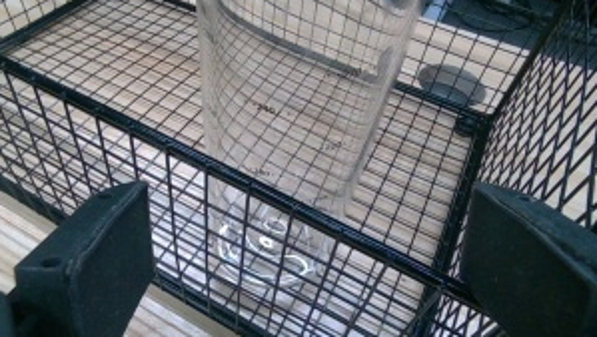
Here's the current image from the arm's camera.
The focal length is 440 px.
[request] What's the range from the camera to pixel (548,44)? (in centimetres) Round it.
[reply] 25 centimetres
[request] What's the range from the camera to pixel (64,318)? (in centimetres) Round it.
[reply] 6 centimetres
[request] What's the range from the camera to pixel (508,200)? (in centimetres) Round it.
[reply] 8 centimetres
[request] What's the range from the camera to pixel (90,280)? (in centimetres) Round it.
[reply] 6 centimetres
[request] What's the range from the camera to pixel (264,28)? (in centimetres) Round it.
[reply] 9 centimetres
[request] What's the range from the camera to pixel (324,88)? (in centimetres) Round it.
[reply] 10 centimetres
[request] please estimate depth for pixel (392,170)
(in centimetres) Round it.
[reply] 26 centimetres
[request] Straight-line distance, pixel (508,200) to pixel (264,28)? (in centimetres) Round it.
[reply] 6 centimetres
